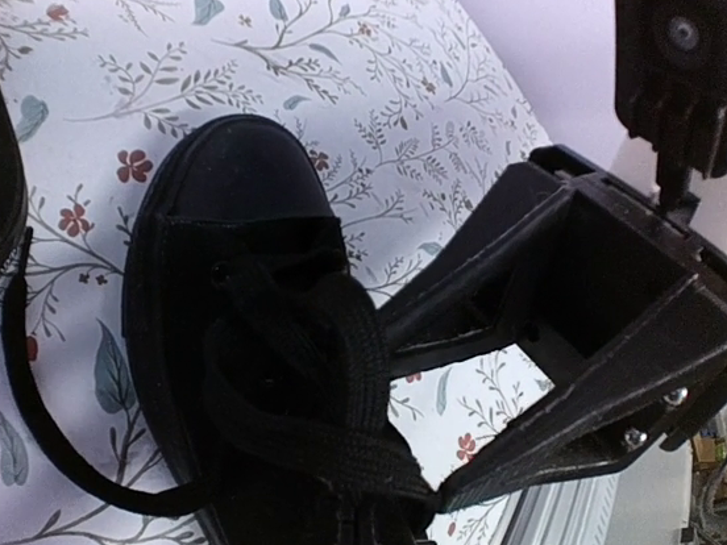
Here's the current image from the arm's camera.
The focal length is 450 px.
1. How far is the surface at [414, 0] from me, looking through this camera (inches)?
16.7 in.
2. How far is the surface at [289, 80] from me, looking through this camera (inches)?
9.7 in.
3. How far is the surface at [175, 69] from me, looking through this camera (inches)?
7.6 in.
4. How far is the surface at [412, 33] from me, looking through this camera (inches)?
15.2 in.
